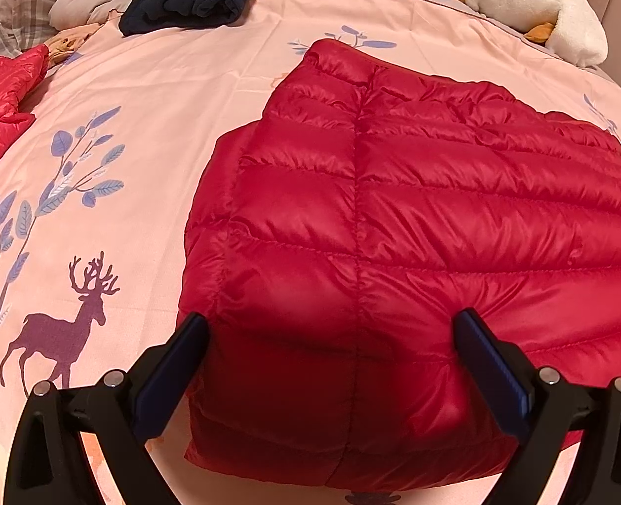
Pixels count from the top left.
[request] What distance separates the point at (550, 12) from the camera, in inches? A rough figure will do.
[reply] 15in
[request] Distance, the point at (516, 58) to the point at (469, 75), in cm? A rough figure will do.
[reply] 22cm
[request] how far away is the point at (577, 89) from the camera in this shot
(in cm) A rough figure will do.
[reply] 42cm
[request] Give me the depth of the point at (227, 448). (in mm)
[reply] 90mm
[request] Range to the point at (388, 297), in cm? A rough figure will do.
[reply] 10cm
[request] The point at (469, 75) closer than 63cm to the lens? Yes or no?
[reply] yes
